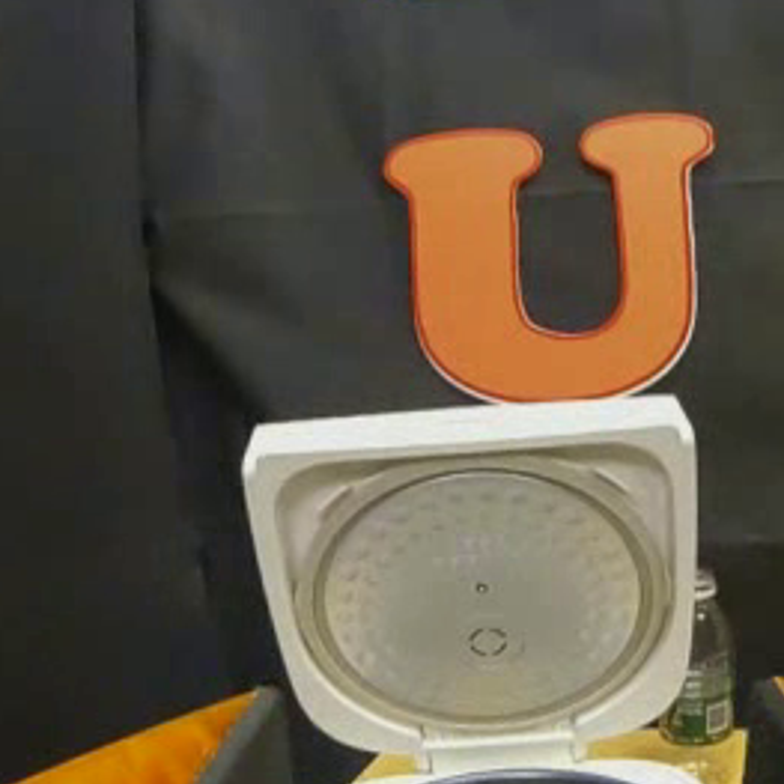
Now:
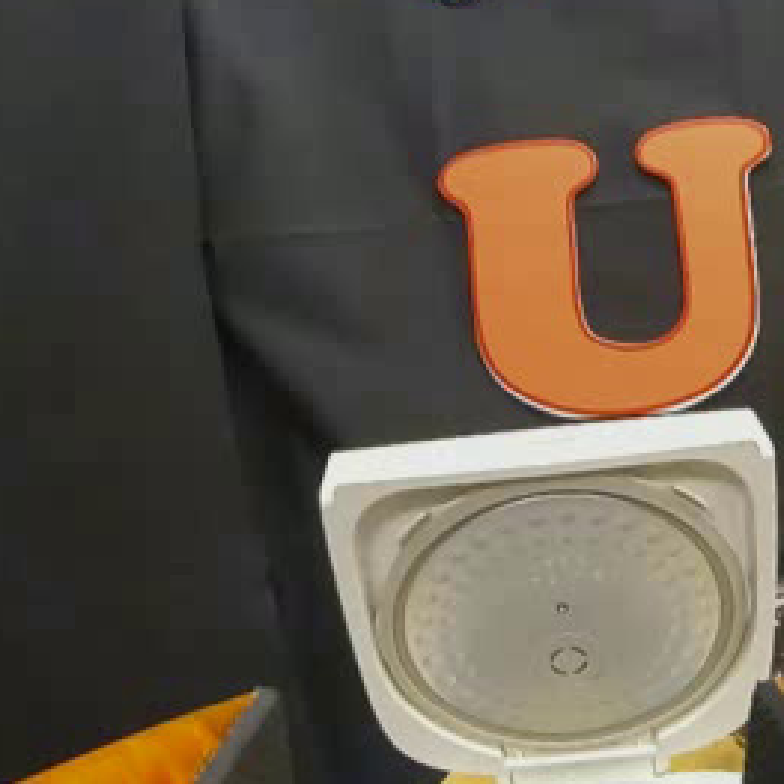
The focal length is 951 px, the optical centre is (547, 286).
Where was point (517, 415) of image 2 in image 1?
[447, 397]
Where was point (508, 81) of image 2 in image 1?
[456, 71]
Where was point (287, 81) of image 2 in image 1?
[238, 64]
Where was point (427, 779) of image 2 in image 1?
[346, 758]
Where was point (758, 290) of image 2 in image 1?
[694, 284]
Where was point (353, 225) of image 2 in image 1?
[295, 206]
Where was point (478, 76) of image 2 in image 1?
[427, 64]
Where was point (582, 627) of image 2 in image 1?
[501, 609]
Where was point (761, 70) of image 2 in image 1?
[708, 68]
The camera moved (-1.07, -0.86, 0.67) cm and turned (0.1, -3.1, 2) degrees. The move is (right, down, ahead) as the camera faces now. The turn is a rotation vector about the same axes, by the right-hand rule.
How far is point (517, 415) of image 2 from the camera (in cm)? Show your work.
In image 1: (447, 397)
Lens distortion: too large to triangulate
Estimated depth ~ 87.9 cm
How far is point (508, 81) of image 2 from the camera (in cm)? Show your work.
In image 1: (456, 71)
Lens distortion: too large to triangulate
Estimated depth ~ 88.0 cm
